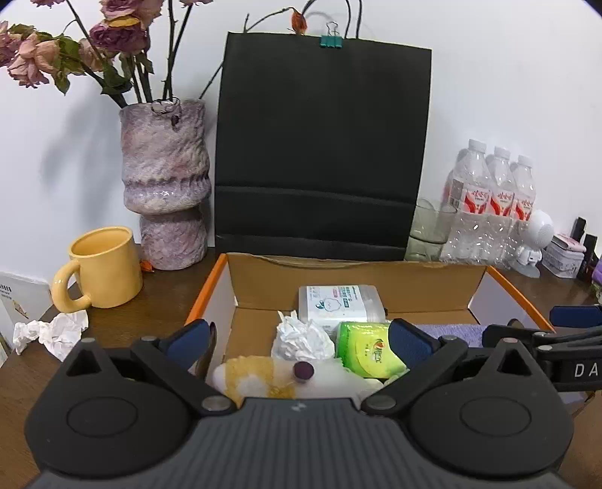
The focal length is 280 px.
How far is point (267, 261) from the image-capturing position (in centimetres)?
29.5

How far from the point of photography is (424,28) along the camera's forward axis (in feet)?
1.033

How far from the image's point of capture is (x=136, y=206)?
1.058ft

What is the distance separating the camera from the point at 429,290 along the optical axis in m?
0.314

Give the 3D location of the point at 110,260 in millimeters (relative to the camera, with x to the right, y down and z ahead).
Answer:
(-222, 9, 275)

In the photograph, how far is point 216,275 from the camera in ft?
0.822

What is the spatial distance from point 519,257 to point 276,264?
1.660 feet

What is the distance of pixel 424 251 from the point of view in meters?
0.420

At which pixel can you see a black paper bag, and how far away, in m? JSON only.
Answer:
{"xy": [323, 150], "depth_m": 0.314}

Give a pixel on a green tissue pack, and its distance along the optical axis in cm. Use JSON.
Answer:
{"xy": [367, 350], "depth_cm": 22.6}

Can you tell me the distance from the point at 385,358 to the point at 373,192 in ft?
0.644

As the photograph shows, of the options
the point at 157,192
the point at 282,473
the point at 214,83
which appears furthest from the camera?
the point at 214,83

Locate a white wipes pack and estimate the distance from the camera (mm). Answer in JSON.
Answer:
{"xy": [340, 305], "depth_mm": 267}

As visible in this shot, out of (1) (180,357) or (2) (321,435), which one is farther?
(1) (180,357)

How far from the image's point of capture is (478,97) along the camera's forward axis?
0.362 meters

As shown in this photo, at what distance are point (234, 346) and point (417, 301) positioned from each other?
0.719 feet

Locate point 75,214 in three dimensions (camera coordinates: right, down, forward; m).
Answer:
(-0.483, -0.082, 0.457)

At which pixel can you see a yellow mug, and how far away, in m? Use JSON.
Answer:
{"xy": [100, 269], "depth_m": 0.269}

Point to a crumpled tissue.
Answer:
(51, 332)

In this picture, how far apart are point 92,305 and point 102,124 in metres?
0.336

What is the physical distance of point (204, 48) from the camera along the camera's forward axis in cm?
33.8

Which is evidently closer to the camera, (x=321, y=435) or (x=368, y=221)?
(x=321, y=435)
